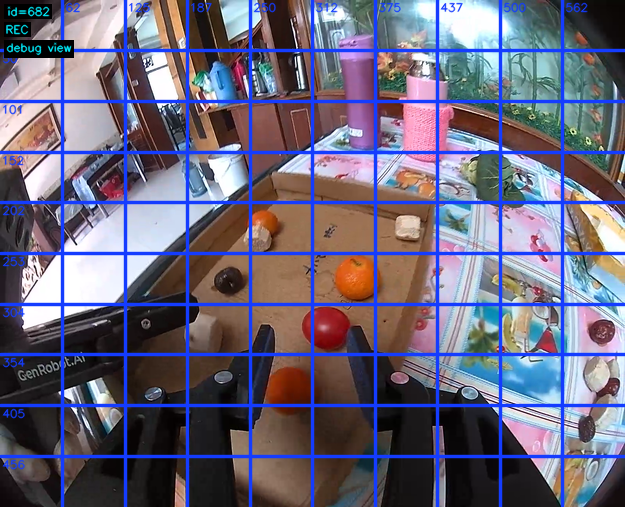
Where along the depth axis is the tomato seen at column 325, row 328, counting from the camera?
6.0 in
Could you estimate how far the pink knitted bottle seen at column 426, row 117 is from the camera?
11.0 in
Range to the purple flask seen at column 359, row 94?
12.5 in
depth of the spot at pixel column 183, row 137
137.7 in
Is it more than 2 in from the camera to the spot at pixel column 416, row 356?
Yes
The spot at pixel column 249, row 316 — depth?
7.8 in
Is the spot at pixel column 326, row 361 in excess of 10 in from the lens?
No
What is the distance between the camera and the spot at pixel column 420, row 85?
9.8 in
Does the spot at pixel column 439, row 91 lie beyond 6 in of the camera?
Yes
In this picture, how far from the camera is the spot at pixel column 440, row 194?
10.9 in
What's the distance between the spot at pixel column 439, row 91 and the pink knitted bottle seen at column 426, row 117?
2.0 in
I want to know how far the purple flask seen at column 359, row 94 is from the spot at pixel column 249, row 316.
15.0 in
